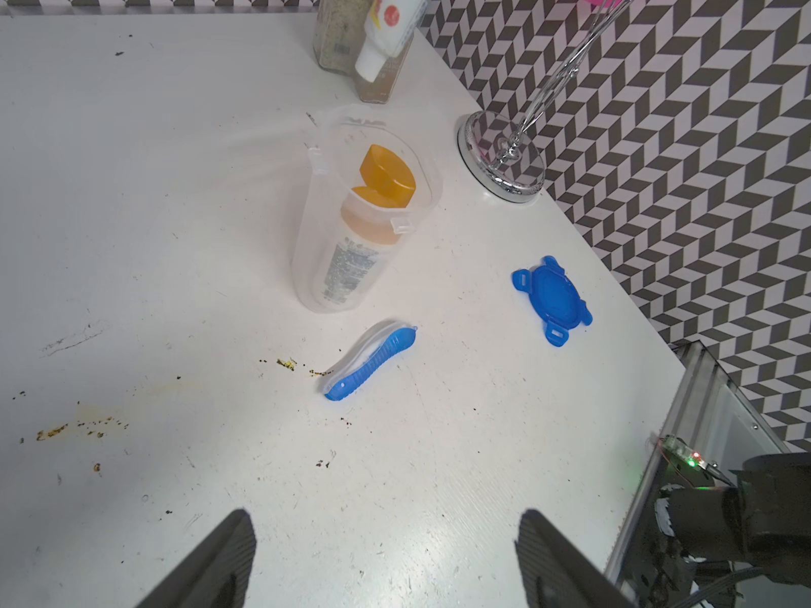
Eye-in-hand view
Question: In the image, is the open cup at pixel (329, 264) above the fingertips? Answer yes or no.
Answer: yes

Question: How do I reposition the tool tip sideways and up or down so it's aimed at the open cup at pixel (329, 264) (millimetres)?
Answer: left: 30, up: 11

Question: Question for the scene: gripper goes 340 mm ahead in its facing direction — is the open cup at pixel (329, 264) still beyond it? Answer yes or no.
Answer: no

